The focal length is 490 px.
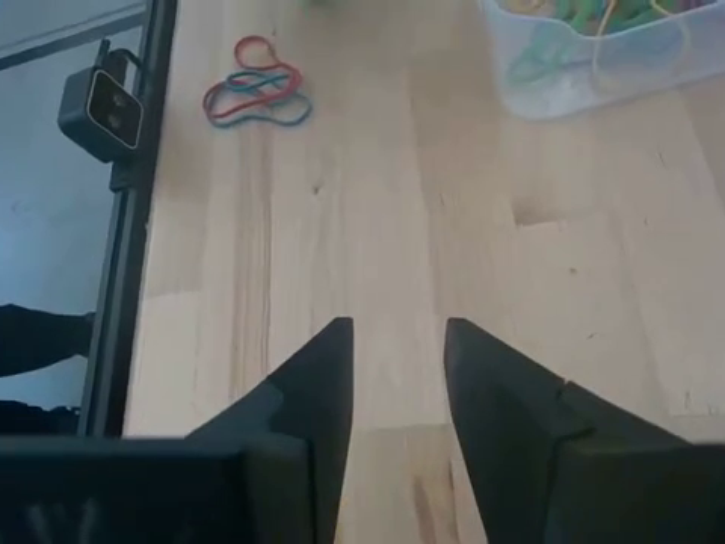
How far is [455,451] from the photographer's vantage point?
0.745ft

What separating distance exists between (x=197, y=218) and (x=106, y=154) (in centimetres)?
8.1

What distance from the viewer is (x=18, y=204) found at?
1.477 m

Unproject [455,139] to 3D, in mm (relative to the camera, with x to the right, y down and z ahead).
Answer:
(54, -77, 287)

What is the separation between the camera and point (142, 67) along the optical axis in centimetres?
38.3

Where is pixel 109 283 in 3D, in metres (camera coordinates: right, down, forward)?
(-0.164, 0.007, 0.314)

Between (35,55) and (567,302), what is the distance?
7.044 ft

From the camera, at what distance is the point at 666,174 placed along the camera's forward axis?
0.247 metres

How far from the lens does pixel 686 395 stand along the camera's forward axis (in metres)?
0.211

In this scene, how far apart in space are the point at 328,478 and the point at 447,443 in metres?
0.165

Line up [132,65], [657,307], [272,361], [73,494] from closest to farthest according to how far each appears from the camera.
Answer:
[73,494] → [657,307] → [272,361] → [132,65]

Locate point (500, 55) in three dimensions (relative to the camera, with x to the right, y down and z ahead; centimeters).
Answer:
(8.3, -13.0, 29.6)

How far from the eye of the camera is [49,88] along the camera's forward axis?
164.9 cm

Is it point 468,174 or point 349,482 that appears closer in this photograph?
point 349,482

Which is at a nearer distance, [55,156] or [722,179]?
[722,179]

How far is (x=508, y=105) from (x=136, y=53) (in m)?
0.299

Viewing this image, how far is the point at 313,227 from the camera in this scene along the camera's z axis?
0.291m

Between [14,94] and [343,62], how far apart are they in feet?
6.207

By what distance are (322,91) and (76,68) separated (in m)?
1.735

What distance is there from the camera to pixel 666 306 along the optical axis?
0.226 metres

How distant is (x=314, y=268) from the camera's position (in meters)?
0.281

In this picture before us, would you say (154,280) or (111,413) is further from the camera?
(154,280)

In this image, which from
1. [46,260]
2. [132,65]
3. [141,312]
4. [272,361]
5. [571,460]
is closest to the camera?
[571,460]
